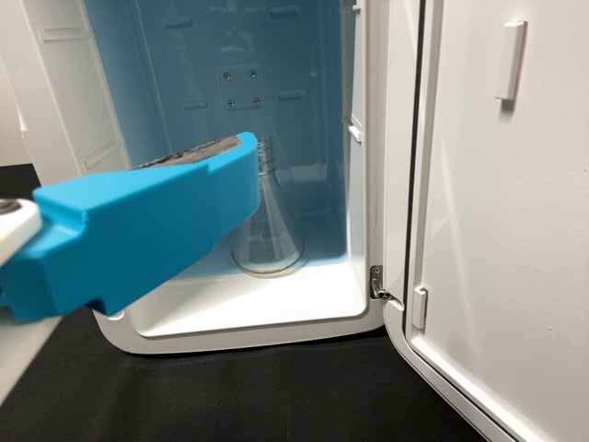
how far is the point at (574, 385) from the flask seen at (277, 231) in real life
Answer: 283 mm.
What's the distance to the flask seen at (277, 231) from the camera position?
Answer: 429 mm.
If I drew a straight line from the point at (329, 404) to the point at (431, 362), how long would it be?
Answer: 87 mm.
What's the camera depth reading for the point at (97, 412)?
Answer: 340 mm.
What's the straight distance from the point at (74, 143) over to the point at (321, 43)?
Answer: 280 mm.
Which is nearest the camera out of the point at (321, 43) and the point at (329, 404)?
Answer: The point at (329, 404).
